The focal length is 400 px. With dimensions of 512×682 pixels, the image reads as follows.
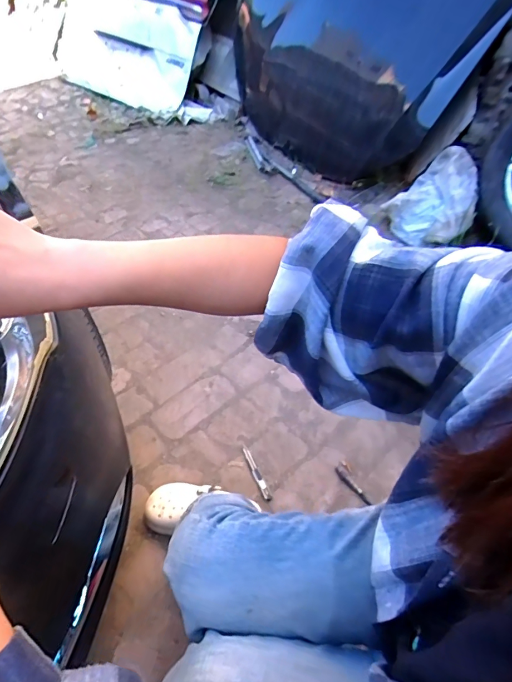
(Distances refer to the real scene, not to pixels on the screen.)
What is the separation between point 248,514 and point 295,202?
146.8 centimetres

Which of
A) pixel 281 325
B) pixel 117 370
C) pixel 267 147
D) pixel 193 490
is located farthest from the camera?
pixel 267 147

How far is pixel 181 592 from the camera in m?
0.423

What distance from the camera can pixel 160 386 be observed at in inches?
44.00

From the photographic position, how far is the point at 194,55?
2.267 meters

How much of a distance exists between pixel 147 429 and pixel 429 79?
1709 millimetres

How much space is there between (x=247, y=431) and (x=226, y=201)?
1102 mm

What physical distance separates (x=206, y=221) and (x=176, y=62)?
1.267 metres

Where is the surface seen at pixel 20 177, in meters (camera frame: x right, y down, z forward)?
(-1.133, -0.790, 1.919)

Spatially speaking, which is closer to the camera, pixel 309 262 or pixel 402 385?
pixel 309 262

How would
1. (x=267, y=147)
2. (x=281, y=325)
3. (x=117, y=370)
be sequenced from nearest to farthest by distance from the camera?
(x=281, y=325), (x=117, y=370), (x=267, y=147)

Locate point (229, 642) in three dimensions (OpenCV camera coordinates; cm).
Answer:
(-2.6, 29.3, 38.6)

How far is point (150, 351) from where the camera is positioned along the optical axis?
119.9 cm

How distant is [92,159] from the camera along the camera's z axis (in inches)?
77.16

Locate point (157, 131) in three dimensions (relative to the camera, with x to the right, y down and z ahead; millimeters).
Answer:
(-532, -1130, 2142)

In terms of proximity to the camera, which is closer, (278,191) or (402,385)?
(402,385)

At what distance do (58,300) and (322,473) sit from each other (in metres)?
0.819

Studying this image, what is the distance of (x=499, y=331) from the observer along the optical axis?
0.242 meters

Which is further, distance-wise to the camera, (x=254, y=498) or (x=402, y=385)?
(x=254, y=498)

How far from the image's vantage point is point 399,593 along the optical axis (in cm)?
30.9

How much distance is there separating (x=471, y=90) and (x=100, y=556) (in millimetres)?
1840

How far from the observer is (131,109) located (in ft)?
7.409

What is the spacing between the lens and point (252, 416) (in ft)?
3.470
